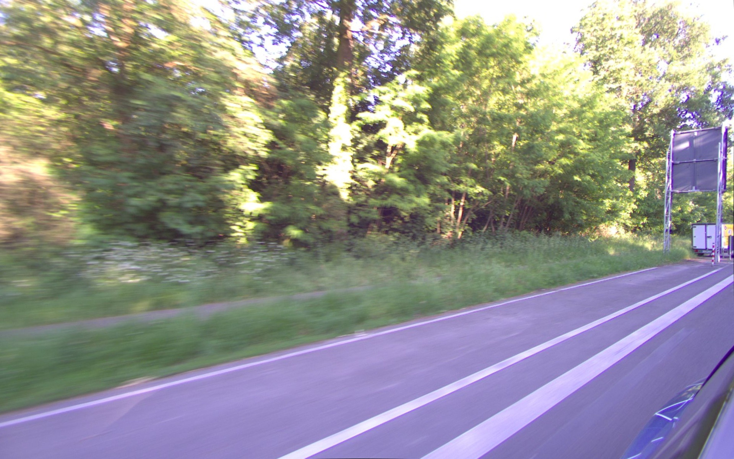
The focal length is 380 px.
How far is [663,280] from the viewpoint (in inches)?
434

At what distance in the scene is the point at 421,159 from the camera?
14495mm

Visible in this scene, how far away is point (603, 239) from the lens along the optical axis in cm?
2839

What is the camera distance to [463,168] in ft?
62.7

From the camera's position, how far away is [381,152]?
17.6m

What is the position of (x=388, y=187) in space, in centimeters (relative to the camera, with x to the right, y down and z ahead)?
(118, -158, 1657)

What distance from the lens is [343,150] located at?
15.8 metres

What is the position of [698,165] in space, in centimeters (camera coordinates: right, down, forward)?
(1756, -298, 1981)

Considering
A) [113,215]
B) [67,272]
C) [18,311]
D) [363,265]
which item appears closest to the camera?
[18,311]

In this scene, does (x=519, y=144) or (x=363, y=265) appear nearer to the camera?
(x=363, y=265)

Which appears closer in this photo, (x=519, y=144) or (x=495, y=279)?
(x=495, y=279)

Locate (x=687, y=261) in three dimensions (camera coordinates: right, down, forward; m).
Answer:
(15.16, 1.63, 17.66)

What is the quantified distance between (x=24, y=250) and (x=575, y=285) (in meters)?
13.4

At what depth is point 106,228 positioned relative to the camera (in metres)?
8.93

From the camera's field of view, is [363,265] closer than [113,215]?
No

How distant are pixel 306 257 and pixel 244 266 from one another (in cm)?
404

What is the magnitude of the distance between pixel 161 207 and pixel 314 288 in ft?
16.6

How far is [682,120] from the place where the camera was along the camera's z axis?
3411 centimetres

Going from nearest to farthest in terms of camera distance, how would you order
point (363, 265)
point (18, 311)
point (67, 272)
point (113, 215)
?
point (18, 311), point (67, 272), point (113, 215), point (363, 265)

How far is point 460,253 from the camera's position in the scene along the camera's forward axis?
14.7 m

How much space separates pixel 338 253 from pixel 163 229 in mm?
6036

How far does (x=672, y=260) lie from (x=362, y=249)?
1520cm

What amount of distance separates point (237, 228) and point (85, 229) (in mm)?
5069
